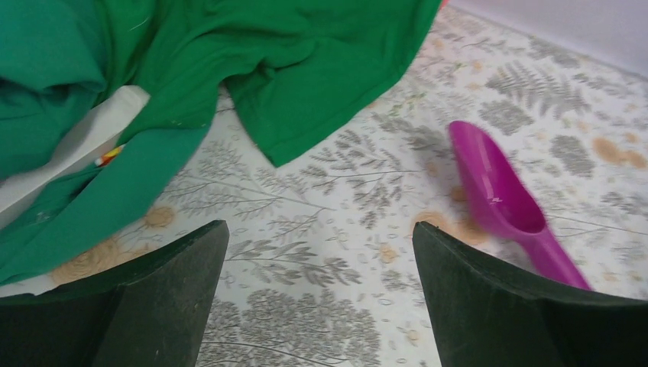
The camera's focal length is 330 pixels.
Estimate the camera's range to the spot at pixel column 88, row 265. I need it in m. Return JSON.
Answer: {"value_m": 0.231}
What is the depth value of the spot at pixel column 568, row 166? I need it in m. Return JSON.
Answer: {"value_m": 0.377}
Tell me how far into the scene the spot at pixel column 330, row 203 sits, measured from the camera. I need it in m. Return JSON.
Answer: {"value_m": 0.293}
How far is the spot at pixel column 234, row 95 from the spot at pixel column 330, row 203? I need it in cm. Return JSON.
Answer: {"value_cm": 14.2}
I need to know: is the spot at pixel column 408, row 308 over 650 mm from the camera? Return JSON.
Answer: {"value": false}
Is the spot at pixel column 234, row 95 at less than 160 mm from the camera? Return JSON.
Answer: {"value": false}
